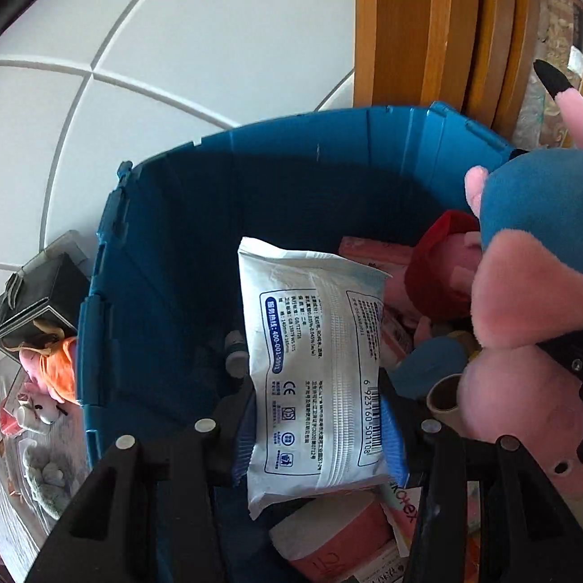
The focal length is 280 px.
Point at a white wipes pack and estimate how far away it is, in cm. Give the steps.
Location: (316, 358)
Edge pixels: (250, 377), (378, 372)
Span in the image = sqrt((378 - 250)^2 + (377 - 372)^2) = 128 px
Actual span ≈ 4.9 cm
Depth = focal length * actual span / span in the image = 280 * 4.9 / 128 = 10.7 cm
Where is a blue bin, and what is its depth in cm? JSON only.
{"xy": [159, 268], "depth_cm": 21.7}
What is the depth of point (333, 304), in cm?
10.7
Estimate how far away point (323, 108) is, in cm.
43.8
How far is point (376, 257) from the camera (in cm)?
35.8
